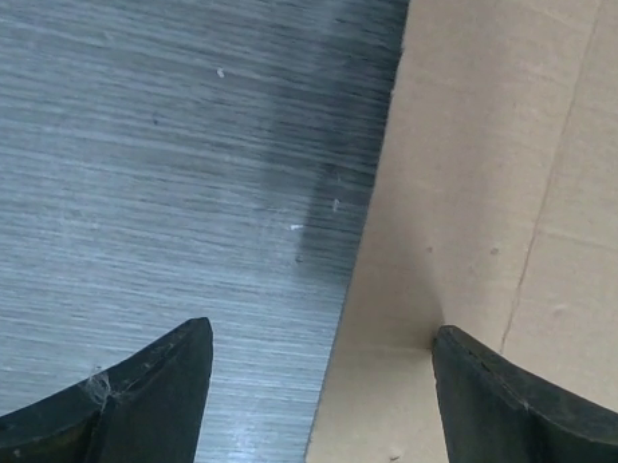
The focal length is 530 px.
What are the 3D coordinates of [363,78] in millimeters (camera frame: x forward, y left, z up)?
(161, -17, 46)

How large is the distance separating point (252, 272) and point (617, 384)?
12.8 cm

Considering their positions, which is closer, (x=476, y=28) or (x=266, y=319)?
(x=476, y=28)

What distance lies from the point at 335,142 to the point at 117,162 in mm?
69

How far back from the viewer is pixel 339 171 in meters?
0.17

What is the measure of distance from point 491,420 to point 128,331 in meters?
0.15

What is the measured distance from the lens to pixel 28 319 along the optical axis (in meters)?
0.19

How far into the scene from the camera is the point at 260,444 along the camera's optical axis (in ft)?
0.75

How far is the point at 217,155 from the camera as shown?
169 millimetres

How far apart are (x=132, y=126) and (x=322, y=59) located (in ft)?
0.20

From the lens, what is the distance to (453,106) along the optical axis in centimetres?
13.5

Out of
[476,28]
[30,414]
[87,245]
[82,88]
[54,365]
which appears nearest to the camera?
[30,414]

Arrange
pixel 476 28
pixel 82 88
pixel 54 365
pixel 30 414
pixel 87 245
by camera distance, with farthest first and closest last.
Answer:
pixel 54 365
pixel 87 245
pixel 82 88
pixel 476 28
pixel 30 414

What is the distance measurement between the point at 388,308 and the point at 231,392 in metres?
0.10

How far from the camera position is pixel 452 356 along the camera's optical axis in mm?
123

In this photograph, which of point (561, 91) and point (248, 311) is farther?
point (248, 311)

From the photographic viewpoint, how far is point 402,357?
144 mm

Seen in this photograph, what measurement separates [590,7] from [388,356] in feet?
0.36

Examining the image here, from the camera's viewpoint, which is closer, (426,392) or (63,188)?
(426,392)

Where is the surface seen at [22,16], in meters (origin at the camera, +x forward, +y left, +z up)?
(0.150, 0.079, 0.059)

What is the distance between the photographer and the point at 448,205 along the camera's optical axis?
0.14 metres

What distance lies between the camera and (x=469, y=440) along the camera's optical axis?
0.11m

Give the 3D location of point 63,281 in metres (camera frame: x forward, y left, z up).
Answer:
(0.187, 0.087, -0.018)
